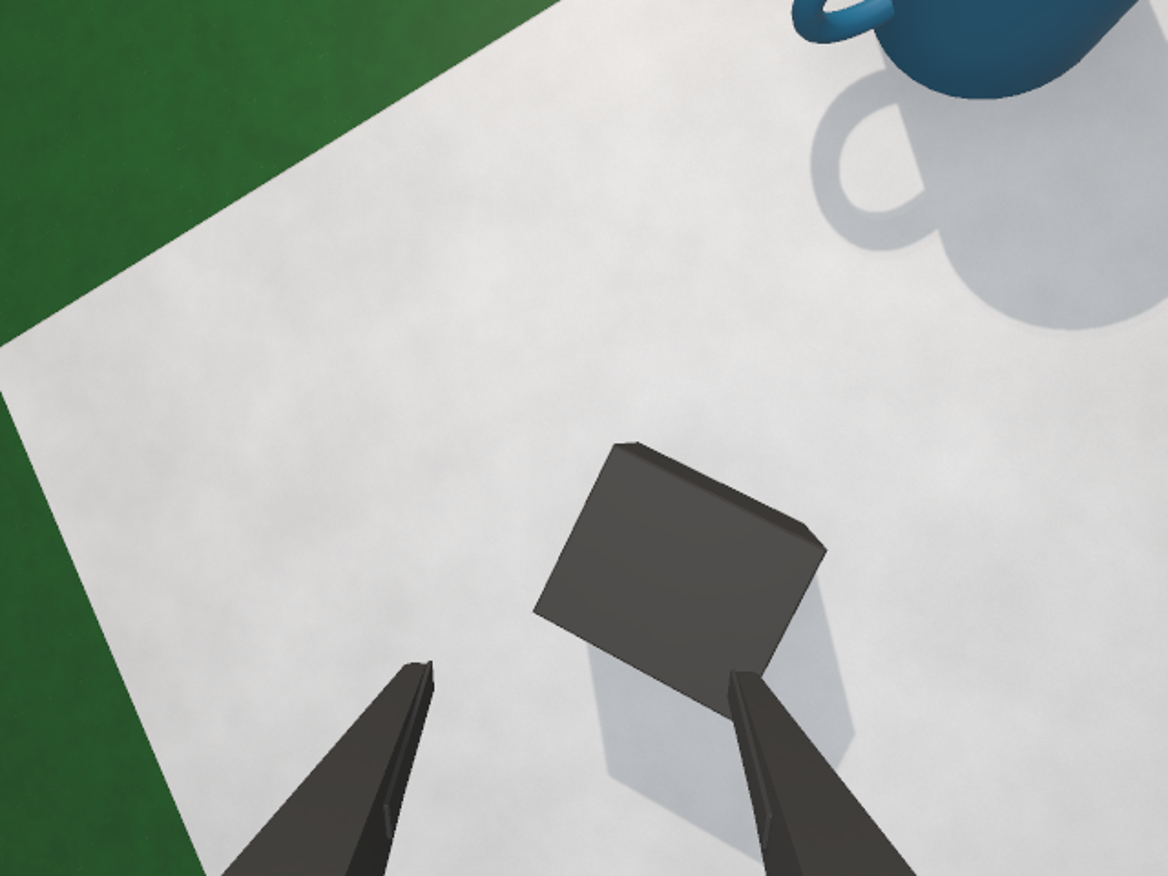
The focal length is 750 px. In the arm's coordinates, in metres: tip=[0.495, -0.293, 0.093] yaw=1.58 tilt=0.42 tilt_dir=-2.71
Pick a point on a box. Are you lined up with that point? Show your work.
Box: pixel (679, 573)
Spot straight below the gripper: (651, 558)
Error right in the image ≈ 0.009 m
Error up in the image ≈ -0.004 m
Image right, in the arm's axes = (cos(yaw), sin(yaw)) = (cos(1.58), sin(1.58)) = (-0.009, 1.000)
Image up, in the arm's axes = (-sin(yaw), cos(yaw)) = (-1.000, -0.009)
Move = error right * image right + error up * image up = 0.009 * (-0.009, 1.000) + (-0.004) * (-1.000, -0.009) = (0.004, 0.009) m
New position = tip + move = (0.495, -0.293) + (0.004, 0.009) = (0.499, -0.284) m
Distance to move = sqrt(0.004^2 + 0.009^2) = 0.010 m
Lined up (within 0.02 m)? 0.010 < 0.02, so yes
